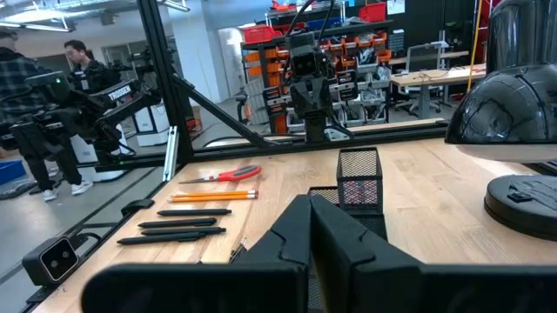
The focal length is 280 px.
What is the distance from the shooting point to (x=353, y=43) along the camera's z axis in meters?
2.050

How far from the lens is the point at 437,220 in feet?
1.271

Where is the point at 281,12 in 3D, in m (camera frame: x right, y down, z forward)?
(0.019, -1.795, 3.489)

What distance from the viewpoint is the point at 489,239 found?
340 mm

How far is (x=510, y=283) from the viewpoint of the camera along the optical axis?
0.113ft

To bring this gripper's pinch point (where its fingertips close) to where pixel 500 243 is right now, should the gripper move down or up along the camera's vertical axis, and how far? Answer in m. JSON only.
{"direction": "down", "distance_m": 0.083}

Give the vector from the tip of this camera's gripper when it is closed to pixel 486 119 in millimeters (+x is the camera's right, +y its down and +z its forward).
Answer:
(185, -54, 156)

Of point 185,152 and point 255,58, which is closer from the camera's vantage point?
point 185,152

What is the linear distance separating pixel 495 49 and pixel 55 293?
575 millimetres

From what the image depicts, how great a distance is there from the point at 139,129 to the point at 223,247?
11.526 ft

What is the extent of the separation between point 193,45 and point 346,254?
202.27 inches

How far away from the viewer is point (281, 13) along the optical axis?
3.449 meters

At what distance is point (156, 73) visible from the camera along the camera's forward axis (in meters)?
0.684

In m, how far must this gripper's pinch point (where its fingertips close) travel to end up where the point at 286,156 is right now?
0.597

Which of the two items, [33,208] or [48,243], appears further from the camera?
[33,208]

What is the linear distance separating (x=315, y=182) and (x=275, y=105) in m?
0.179

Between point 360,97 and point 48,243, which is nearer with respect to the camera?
point 48,243

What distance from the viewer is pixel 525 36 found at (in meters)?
0.258

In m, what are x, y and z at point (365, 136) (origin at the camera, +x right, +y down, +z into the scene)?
(0.221, -0.055, 0.728)

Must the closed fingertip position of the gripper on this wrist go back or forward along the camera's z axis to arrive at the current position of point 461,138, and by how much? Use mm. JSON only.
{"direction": "forward", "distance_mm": 172}

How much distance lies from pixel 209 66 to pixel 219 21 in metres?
0.736

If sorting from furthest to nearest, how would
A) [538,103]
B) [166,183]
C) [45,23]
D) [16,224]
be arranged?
[45,23] > [16,224] > [166,183] > [538,103]

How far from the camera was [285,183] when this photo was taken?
567mm

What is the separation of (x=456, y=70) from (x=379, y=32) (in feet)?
2.462

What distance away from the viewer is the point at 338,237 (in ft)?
0.228

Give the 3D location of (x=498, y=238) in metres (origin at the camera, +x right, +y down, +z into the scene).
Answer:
(0.265, 0.099, 0.340)

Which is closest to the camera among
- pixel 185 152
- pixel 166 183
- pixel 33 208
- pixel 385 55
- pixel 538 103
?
pixel 538 103
